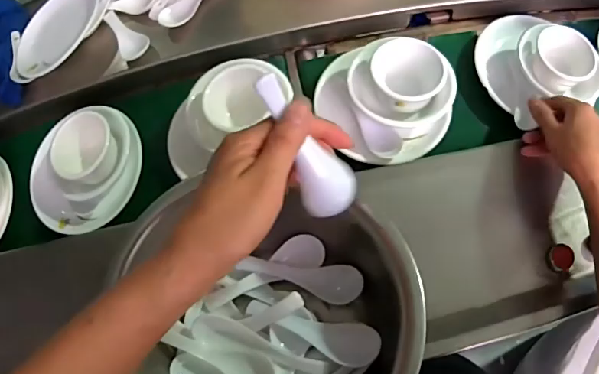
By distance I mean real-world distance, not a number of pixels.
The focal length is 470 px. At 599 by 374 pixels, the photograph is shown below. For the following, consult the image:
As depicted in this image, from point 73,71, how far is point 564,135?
22.73 inches

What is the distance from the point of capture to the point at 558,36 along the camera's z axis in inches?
18.33

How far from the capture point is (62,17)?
55.1cm

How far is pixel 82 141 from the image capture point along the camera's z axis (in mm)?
517

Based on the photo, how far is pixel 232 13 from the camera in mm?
587

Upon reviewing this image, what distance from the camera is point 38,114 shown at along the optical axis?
556 mm

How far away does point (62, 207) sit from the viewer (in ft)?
1.638

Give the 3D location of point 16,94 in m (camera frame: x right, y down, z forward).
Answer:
(-0.396, -0.127, 0.560)

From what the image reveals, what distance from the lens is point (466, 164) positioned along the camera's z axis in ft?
1.557

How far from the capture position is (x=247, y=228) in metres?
0.260

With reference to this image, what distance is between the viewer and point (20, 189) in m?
0.538

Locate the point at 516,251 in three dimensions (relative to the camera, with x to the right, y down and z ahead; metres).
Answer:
(0.216, 0.064, 0.434)

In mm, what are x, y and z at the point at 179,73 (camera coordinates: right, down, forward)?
(-156, -144, 580)
